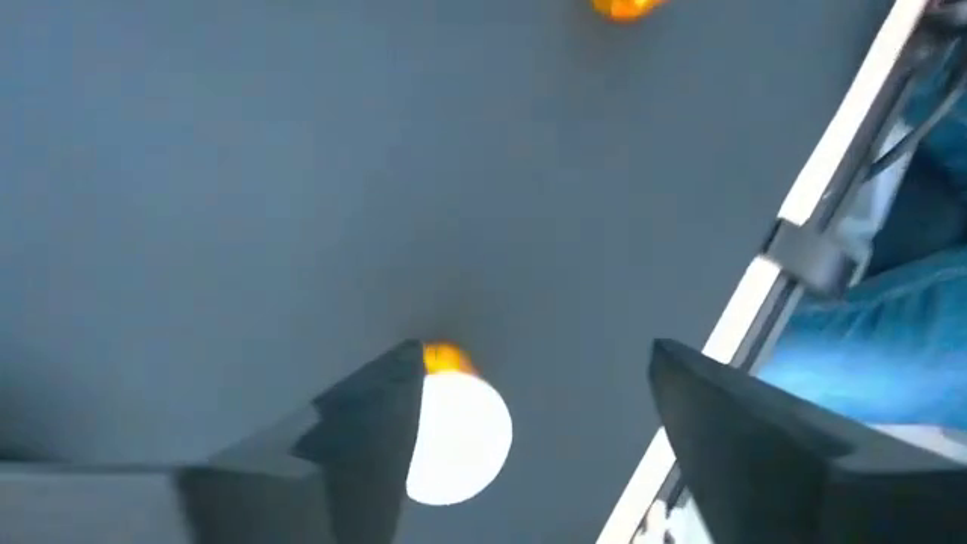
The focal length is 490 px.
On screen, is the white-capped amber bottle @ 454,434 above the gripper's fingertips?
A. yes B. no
B
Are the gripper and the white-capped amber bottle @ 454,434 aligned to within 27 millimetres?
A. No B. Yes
A
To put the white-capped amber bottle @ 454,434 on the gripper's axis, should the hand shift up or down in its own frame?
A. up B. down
B
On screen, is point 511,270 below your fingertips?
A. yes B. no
B
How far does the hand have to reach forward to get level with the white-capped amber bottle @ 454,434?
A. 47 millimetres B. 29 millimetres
A
